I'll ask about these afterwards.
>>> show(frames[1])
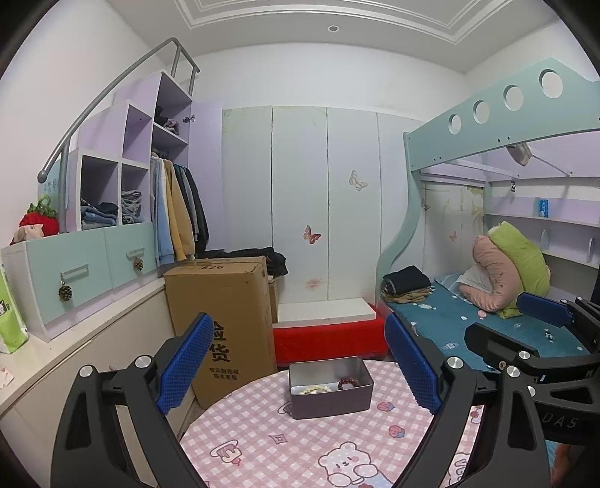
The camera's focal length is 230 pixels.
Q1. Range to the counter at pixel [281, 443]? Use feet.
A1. 0.9 feet

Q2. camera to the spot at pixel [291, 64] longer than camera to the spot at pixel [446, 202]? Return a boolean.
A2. false

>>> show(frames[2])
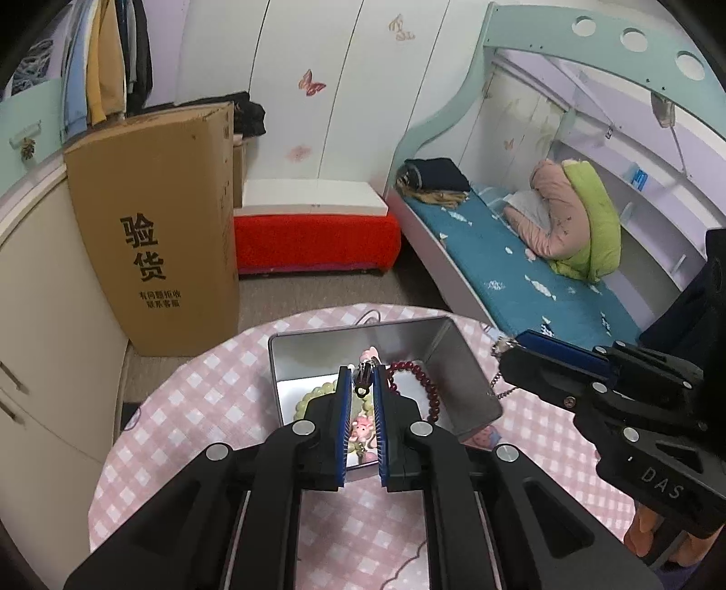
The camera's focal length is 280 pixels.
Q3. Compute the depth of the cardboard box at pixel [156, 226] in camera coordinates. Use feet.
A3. 1.8 feet

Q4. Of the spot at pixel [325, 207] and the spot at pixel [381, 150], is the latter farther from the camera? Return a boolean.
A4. true

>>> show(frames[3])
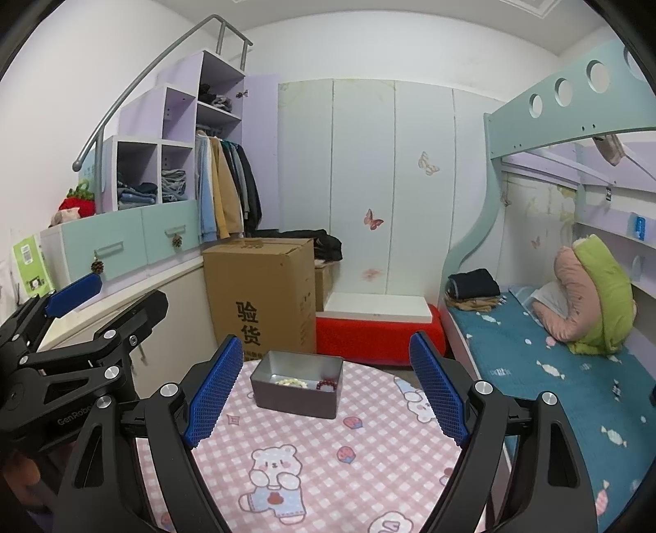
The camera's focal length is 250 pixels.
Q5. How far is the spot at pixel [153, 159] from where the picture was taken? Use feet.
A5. 2.8 feet

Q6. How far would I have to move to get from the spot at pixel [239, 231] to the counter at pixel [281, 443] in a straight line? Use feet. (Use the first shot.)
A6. 4.9 feet

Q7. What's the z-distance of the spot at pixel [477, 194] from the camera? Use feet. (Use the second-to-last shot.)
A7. 5.2 feet

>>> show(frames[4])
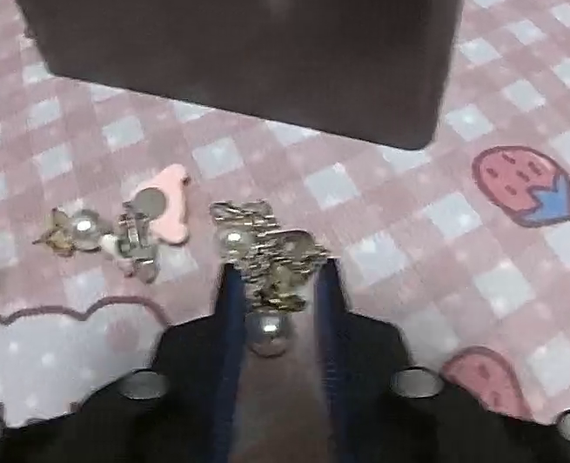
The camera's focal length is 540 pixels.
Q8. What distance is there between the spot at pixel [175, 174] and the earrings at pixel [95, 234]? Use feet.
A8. 0.1 feet

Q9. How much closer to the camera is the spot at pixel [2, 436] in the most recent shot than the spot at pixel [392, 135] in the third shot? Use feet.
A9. 4.4 feet

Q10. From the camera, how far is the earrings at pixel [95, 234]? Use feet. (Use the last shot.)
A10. 0.5 feet

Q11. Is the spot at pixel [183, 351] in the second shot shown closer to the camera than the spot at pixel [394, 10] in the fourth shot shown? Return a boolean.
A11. false

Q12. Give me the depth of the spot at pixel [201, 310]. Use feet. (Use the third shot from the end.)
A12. 2.6 feet

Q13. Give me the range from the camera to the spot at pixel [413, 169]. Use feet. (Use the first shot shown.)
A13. 5.1 feet

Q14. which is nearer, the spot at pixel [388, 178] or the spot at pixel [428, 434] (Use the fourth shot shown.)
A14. the spot at pixel [428, 434]

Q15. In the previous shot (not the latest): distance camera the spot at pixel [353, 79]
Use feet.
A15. 4.3 feet

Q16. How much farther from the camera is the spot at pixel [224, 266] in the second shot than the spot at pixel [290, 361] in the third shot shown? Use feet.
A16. 1.0 feet

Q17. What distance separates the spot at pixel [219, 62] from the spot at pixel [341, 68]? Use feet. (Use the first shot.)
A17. 3.4 feet

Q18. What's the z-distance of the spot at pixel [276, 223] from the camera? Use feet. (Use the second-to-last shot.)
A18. 5.5 feet

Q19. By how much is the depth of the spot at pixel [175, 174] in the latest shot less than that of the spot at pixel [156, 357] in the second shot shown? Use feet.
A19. 2.4 feet

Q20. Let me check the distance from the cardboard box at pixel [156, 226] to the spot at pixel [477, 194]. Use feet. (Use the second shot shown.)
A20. 5.5 feet

